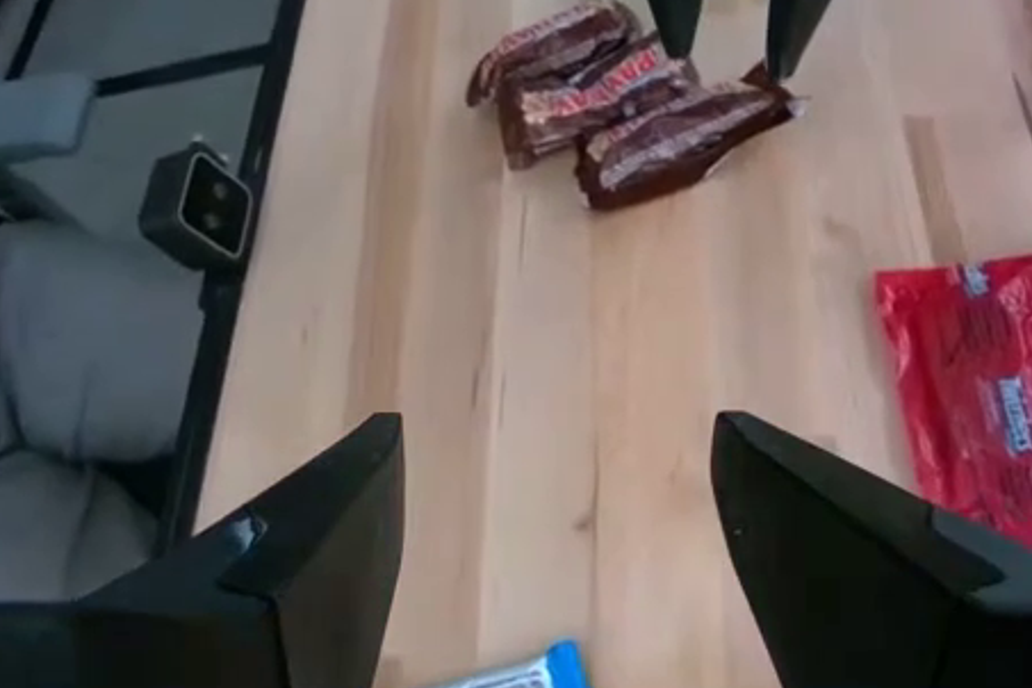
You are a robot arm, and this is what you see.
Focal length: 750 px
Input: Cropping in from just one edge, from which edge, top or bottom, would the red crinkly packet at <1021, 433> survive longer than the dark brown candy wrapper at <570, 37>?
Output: top
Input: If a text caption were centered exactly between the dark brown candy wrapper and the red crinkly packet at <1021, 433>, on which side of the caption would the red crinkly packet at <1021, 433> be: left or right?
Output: right
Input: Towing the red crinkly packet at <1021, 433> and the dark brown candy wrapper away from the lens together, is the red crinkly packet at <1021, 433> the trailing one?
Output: yes
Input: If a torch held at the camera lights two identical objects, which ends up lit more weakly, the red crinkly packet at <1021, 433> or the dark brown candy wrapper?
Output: the dark brown candy wrapper
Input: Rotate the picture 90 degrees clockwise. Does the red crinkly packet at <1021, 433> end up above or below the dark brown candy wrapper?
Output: below
